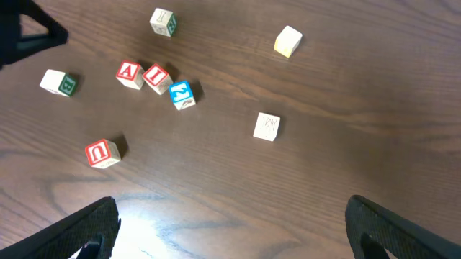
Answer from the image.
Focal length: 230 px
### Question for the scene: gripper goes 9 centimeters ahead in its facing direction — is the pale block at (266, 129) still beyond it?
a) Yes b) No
a) Yes

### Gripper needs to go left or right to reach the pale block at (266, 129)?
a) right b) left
a) right

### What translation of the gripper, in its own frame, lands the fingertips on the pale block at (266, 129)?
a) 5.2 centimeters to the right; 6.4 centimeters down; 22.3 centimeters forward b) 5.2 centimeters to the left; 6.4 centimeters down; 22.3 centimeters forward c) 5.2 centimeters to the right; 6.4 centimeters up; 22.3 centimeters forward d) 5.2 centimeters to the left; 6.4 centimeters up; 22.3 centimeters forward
a) 5.2 centimeters to the right; 6.4 centimeters down; 22.3 centimeters forward

